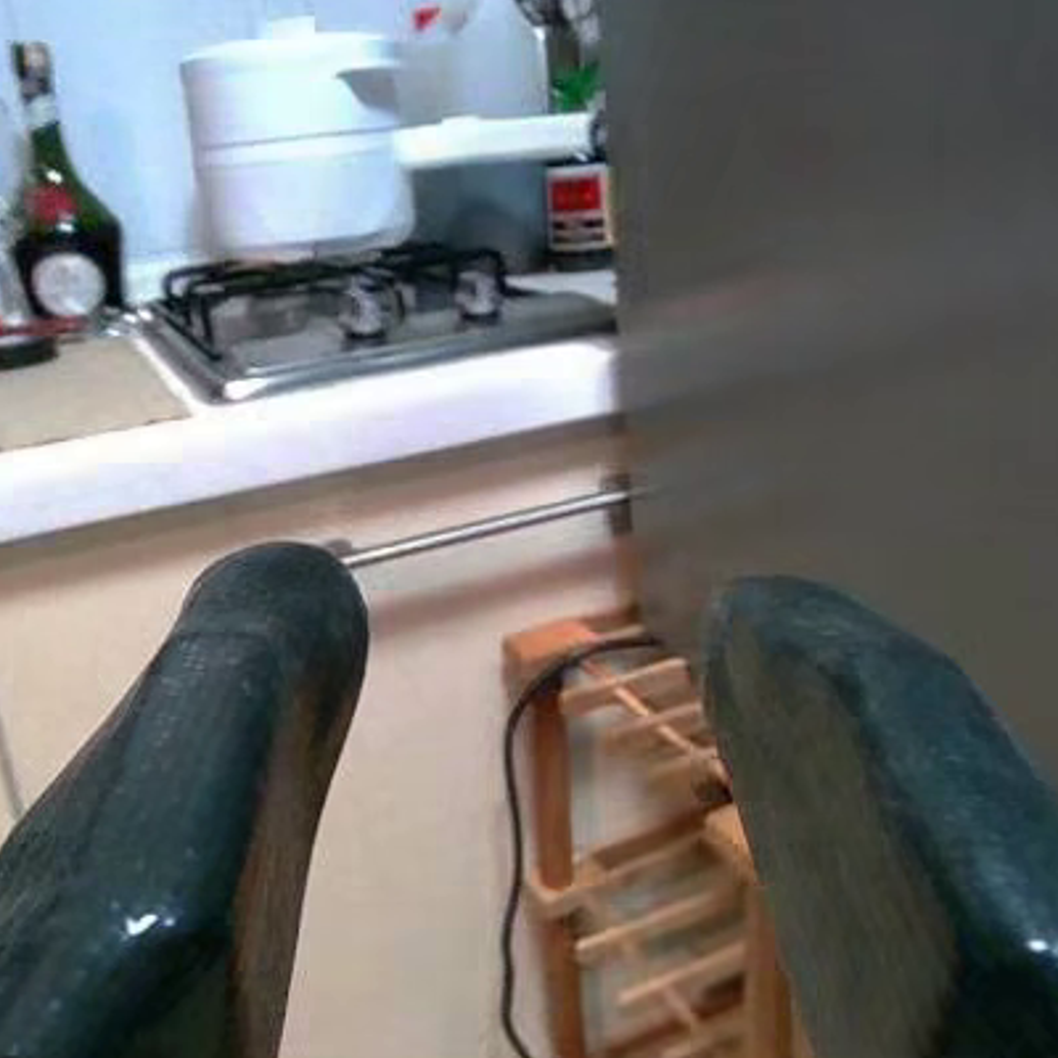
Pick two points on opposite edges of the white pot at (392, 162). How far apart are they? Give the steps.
Actual span ≈ 15.9 cm
Opposite edges: (377, 36), (402, 238)
Span in the image = √((402 - 377)² + (238 - 36)²) = 204 px
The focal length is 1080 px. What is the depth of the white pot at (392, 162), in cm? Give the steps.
Depth = focal length × actual span / span in the image = 1080 × 15.9 / 204 = 84.2 cm
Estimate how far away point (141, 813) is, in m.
0.06
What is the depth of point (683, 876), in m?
0.71
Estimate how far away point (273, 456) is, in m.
0.55
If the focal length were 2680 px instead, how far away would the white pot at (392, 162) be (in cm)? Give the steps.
Depth = focal length × actual span / span in the image = 2680 × 15.9 / 204 = 208.9 cm
